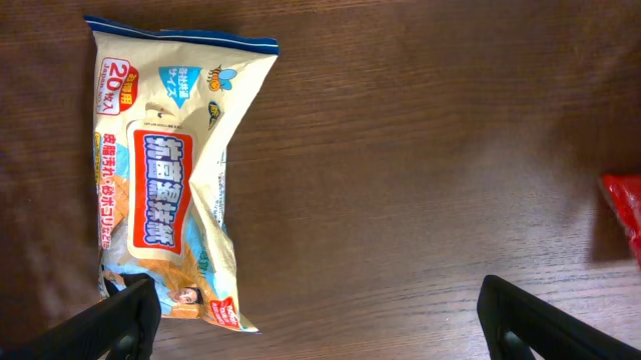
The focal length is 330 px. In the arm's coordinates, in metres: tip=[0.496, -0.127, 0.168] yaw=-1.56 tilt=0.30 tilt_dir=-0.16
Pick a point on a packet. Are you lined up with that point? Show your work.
Packet: pixel (181, 76)
Spot straight below the gripper: (309, 186)
Gap right in the picture: about -0.083 m
Gap up in the picture: about 0.080 m
Picture right, in the arm's axes = (cos(yaw), sin(yaw)) = (cos(-1.56), sin(-1.56)) = (0.011, -1.000)
Picture up, in the arm's axes = (-sin(yaw), cos(yaw)) = (1.000, 0.011)
Move = gap right * picture right + gap up * picture up = -0.083 * (0.011, -1.000) + 0.080 * (1.000, 0.011) = (0.079, 0.084) m
New position = tip + move = (0.496, -0.127) + (0.079, 0.084) = (0.575, -0.043) m
Length of the move = sqrt(0.079^2 + 0.084^2) = 0.115 m
Lined up (within 0.02 m)? 0.115 >= 0.02, so no
